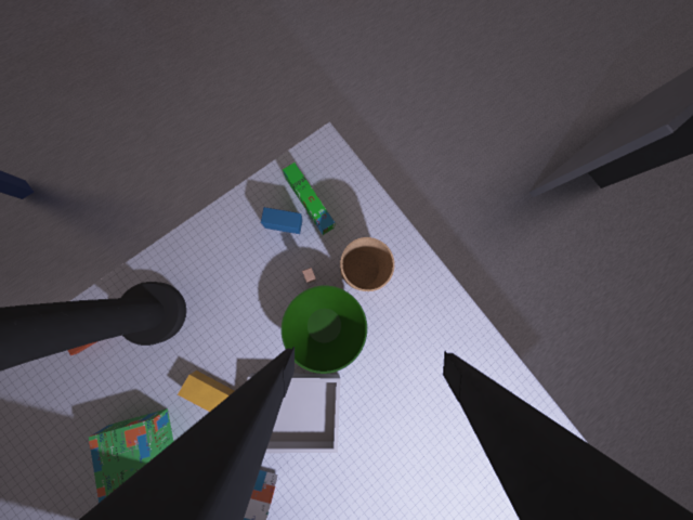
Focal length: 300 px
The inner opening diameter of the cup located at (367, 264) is 7 centimetres.
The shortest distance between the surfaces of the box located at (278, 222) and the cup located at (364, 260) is 7 centimetres.
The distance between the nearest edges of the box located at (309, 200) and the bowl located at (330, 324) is 8 centimetres.
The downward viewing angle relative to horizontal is 82°.
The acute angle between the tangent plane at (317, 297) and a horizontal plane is 57°.
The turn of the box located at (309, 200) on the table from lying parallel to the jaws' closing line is 55°.
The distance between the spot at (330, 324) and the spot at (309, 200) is 19 centimetres.
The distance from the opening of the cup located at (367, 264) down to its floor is 7 centimetres.
